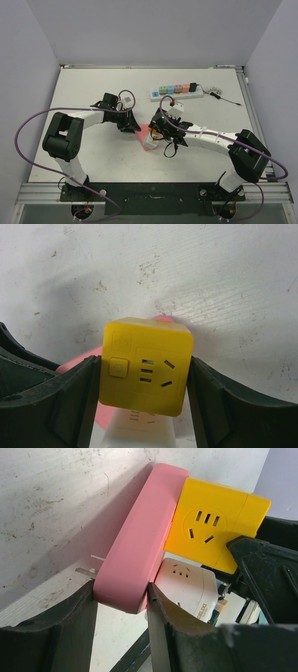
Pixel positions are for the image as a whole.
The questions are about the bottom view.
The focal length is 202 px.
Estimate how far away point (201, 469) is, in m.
0.266
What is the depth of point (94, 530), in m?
0.165
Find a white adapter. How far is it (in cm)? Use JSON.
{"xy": [186, 583], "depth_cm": 18.3}
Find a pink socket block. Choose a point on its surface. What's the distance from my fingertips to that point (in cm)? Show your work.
Where the fingertips would meet: at (122, 585), depth: about 14.9 cm
Pink socket block: at (138, 546), depth: about 13.4 cm
Forward = object depth - fingertip depth = 13.4 - 14.9 = -1.5 cm
Right of the fingertips: about 1.1 cm
Down from the fingertips: about -2.8 cm
Distance = sqrt(forward^2 + right^2 + down^2) = sqrt((-1.5)^2 + 1.1^2 + (-2.8)^2) = 3.4 cm
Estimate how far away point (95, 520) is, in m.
0.160
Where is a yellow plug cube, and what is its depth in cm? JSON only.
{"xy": [212, 523], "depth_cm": 14.6}
